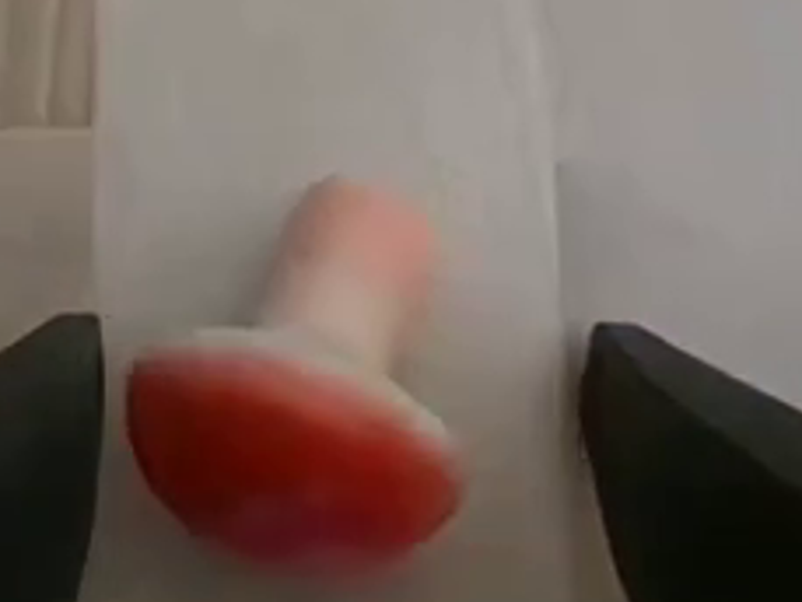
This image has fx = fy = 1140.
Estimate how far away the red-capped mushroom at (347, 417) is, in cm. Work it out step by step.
Physical size ≈ 2.2 cm
Edge pixels: (261, 327), (445, 519)
Apparent size = sqrt((445 - 261)^2 + (519 - 327)^2) = 266 px
Distance = focal length * physical size / apparent size = 1140 * 2.2 / 266 = 9.4 cm
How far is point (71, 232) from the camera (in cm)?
11.4
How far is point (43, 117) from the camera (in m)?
0.117
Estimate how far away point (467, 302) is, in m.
0.110
